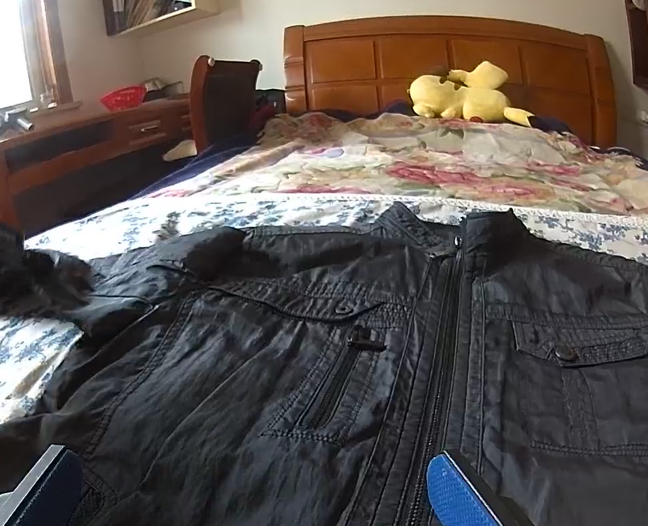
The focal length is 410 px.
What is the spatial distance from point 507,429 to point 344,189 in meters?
0.60

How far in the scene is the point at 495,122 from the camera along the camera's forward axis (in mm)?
1391

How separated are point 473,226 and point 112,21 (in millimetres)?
2157

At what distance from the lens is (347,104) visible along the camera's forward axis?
1719 millimetres

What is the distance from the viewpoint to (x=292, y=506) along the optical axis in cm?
15.3

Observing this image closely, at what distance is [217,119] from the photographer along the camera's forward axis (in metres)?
1.28

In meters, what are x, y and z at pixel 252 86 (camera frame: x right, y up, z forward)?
(-0.249, 0.691, 1.479)

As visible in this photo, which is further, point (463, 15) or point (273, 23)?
point (273, 23)

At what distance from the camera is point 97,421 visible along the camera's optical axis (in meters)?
0.20

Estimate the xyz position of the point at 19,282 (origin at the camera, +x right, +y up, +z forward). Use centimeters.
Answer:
(-35.9, -1.0, 39.7)

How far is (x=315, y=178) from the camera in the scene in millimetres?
846

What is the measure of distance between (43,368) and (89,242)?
34.8cm

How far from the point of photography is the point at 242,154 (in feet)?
3.97

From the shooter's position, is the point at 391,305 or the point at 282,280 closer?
the point at 391,305

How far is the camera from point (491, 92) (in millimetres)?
1404

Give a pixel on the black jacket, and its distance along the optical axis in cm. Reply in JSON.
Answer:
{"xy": [334, 369], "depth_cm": 25.5}

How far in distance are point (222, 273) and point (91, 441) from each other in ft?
0.68

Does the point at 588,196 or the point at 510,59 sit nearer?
the point at 588,196
